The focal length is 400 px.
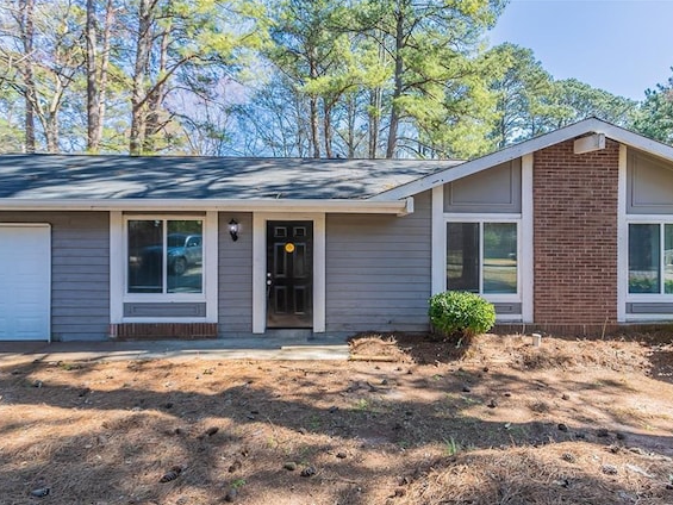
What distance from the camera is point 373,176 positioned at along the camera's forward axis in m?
8.16

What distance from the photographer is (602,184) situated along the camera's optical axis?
22.5ft

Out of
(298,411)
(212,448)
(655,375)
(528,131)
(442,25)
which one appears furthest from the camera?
(528,131)

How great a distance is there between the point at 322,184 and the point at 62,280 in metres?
4.70

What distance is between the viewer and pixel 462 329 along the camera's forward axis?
19.8ft

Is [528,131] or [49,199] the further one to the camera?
[528,131]

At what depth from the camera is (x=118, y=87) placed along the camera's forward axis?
15.5 meters

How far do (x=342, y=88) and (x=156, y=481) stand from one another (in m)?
14.4

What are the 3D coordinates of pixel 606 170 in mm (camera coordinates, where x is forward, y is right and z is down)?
(6858, 4713, -1421)

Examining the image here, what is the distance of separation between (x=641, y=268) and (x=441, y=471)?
250 inches

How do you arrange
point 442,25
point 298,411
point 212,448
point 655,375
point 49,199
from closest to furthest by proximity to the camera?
point 212,448, point 298,411, point 655,375, point 49,199, point 442,25

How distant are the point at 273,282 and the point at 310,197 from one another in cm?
164

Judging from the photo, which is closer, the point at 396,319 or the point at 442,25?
the point at 396,319

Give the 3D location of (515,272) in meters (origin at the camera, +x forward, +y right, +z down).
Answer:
(6.98, 3.15, 0.35)

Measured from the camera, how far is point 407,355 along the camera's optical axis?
5.92m

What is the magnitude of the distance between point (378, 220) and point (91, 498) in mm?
5342

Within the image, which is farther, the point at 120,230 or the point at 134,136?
the point at 134,136

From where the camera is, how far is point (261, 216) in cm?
692

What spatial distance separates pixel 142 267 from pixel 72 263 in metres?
1.12

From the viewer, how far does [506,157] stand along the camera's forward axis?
653 cm

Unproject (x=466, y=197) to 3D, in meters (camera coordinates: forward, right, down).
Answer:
(6.96, 2.28, -0.97)

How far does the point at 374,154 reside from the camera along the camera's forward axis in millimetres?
18550

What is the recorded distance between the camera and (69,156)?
30.9ft
